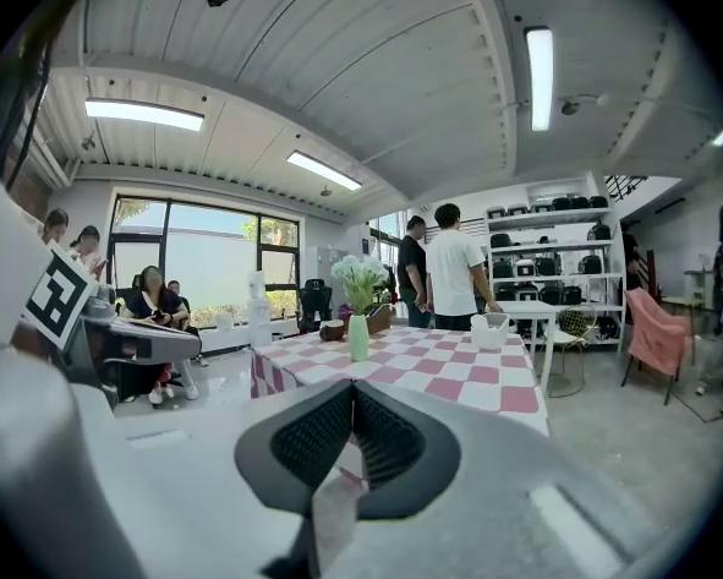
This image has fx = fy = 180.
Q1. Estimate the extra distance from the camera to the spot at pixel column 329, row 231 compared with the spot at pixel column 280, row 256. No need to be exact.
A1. 0.6 m more distance.

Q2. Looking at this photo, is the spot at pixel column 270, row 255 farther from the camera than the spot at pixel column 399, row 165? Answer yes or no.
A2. yes

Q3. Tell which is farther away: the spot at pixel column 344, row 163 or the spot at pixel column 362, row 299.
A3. The farther one is the spot at pixel column 344, row 163.

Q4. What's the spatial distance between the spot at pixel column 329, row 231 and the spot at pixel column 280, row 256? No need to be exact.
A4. About 1.3 m.

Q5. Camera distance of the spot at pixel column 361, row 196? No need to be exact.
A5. I'd say 3.7 m.

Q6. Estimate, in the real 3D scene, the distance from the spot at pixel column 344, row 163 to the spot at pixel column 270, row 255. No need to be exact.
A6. It comes to 2.3 m.

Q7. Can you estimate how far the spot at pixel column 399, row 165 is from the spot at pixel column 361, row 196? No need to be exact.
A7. Just about 1.2 m.

